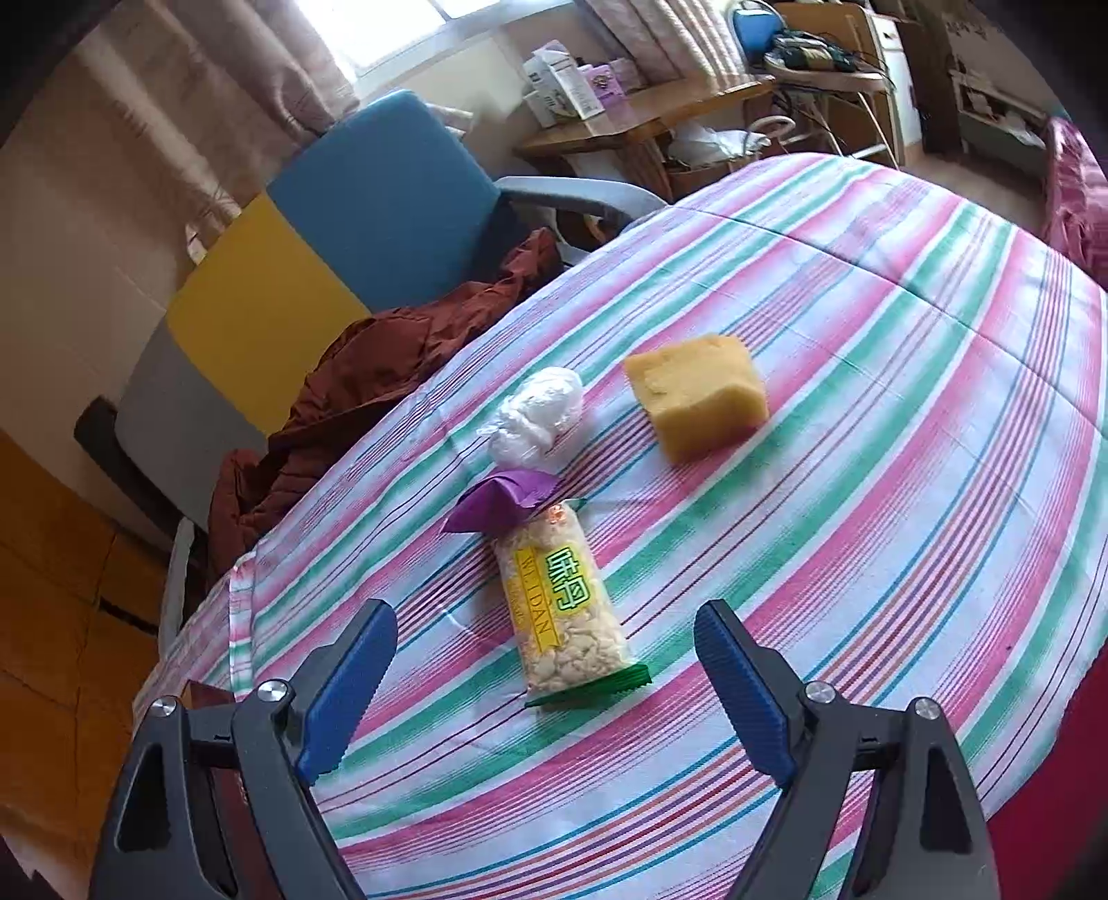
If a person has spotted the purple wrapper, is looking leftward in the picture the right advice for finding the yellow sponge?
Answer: no
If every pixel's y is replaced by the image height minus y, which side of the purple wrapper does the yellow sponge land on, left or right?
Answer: right
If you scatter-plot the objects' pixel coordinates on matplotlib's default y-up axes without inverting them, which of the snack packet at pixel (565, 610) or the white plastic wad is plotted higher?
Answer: the snack packet
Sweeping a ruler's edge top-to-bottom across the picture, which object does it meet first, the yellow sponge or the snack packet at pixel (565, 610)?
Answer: the yellow sponge
